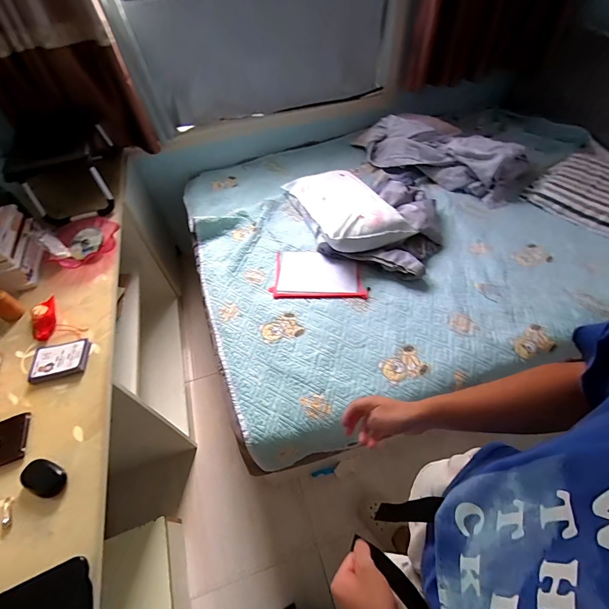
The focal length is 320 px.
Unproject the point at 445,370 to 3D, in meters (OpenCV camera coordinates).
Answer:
(0.429, 0.200, 0.968)

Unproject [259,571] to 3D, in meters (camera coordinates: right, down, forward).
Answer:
(-0.153, 0.919, 1.093)

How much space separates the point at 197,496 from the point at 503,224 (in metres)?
1.621

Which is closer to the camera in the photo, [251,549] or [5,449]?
[5,449]

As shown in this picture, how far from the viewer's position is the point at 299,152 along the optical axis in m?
1.744

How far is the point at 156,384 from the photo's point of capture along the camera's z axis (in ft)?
4.353

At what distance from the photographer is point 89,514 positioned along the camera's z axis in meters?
0.605

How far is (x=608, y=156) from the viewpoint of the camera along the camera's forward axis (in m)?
1.314

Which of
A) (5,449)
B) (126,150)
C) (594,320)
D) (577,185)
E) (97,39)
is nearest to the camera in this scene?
(5,449)

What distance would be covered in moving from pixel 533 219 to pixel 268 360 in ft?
3.987

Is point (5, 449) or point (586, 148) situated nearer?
point (5, 449)

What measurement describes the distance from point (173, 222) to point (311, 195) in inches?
35.91

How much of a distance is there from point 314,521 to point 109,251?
1203mm

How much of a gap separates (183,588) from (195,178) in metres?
1.711

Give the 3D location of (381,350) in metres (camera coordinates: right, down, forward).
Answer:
(0.245, 0.149, 1.017)

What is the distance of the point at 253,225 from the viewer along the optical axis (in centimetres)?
142.8

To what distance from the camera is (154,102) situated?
4.780 feet

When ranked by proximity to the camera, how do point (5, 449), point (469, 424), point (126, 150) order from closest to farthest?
1. point (469, 424)
2. point (5, 449)
3. point (126, 150)

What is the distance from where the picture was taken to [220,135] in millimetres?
1636

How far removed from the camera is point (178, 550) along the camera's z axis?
1.073 m

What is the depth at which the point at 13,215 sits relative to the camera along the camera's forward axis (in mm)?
1028

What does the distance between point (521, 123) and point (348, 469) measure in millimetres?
2064

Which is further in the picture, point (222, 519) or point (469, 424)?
point (222, 519)
